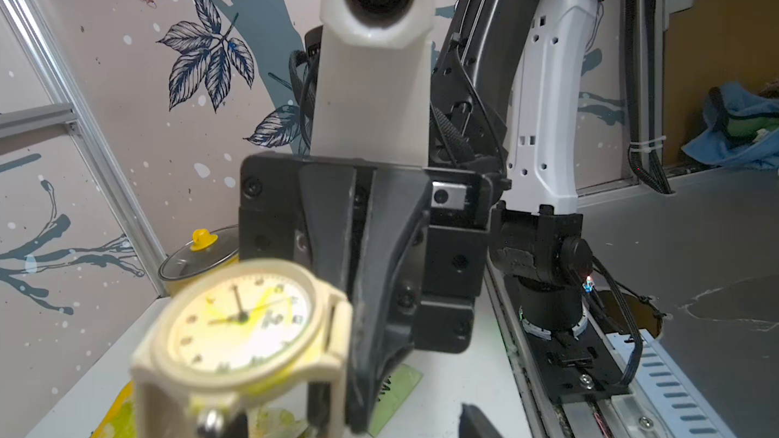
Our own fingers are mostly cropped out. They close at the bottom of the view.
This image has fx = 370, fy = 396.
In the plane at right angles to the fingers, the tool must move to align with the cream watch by 0.02 meters to the left and 0.04 meters up.
